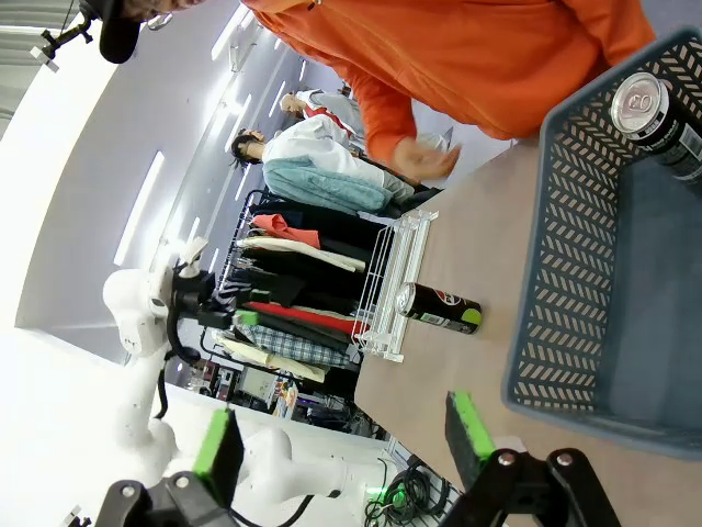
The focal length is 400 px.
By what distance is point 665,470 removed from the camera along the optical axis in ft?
0.845

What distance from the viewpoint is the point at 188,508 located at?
0.277ft

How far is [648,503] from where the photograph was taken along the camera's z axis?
258 millimetres

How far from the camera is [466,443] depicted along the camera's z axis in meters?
0.115

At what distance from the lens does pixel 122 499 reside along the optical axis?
0.084 metres

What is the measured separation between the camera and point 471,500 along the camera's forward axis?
0.283 feet
